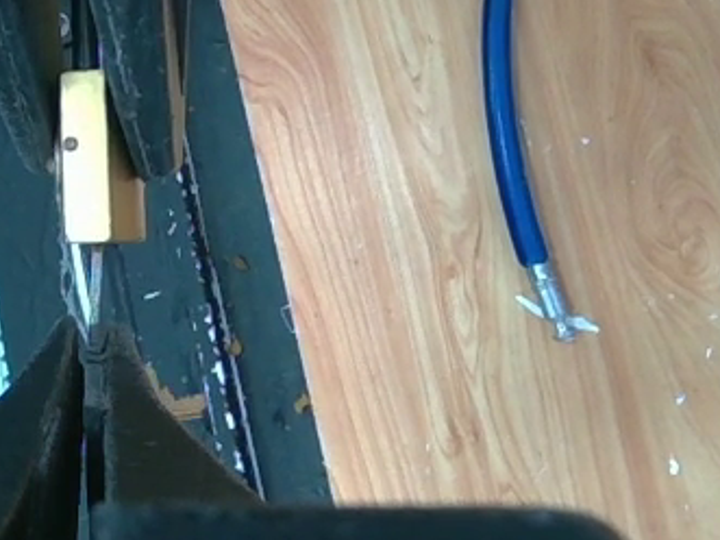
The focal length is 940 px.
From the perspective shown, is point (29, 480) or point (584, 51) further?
point (584, 51)

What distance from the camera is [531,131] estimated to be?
1.393 feet

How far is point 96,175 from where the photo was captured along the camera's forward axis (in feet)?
0.437

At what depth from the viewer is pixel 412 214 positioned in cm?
43.3

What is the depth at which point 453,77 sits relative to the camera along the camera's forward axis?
0.432 m

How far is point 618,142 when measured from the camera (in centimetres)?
41.8

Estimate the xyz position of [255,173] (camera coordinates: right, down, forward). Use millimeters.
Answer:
(-52, -48, 461)

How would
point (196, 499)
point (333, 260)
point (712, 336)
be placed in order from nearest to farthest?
point (196, 499) < point (712, 336) < point (333, 260)

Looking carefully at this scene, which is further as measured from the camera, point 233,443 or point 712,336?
point 233,443

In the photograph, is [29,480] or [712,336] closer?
[29,480]

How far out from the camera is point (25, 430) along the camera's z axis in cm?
9.3

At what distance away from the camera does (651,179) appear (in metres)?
0.415

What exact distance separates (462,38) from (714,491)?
20.9 cm

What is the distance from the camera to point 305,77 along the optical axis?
17.55 inches

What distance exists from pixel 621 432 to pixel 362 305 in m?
0.114

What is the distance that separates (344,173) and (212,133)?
76mm

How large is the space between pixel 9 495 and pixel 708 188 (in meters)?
0.376

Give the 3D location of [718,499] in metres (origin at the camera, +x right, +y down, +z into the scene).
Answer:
(0.133, 0.087, 0.406)

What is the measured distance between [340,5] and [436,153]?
0.084 meters

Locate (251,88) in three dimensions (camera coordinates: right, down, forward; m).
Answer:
(-0.053, -0.088, 0.451)

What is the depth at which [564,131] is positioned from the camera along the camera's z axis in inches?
16.64

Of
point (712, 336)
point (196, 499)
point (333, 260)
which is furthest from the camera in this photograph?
point (333, 260)

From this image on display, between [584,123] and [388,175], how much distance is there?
83 millimetres
